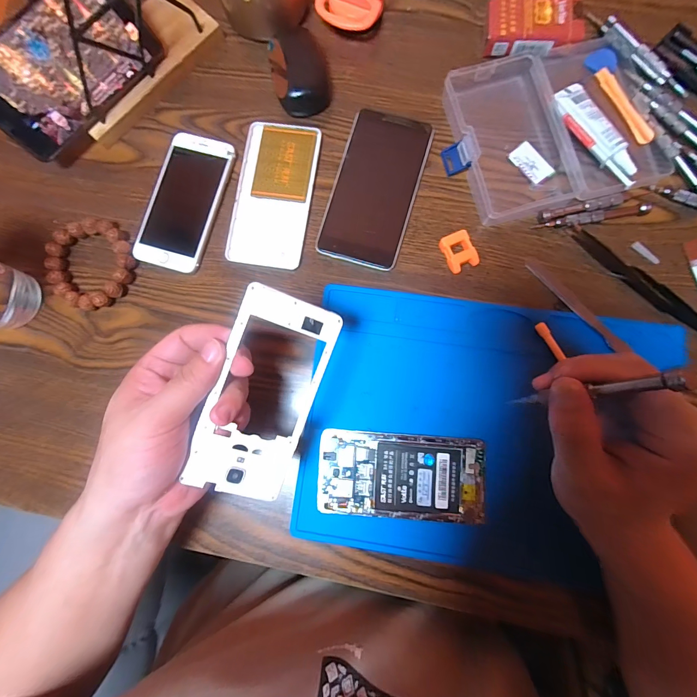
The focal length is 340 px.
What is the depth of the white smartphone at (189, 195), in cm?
33.3
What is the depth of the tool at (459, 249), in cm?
31.3
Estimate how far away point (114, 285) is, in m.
0.318
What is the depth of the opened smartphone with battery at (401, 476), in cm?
29.5
